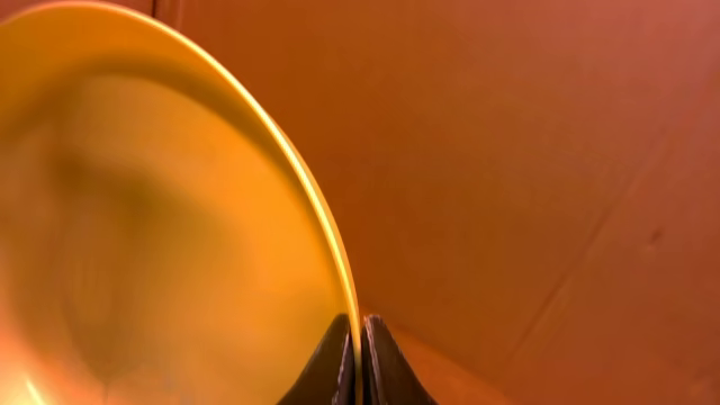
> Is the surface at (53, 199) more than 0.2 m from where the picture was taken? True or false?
false
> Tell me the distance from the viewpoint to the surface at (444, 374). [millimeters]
417 mm
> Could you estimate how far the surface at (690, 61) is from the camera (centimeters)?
28.9 cm
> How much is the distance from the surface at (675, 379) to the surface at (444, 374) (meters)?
0.215 m
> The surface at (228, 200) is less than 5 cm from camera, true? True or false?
false
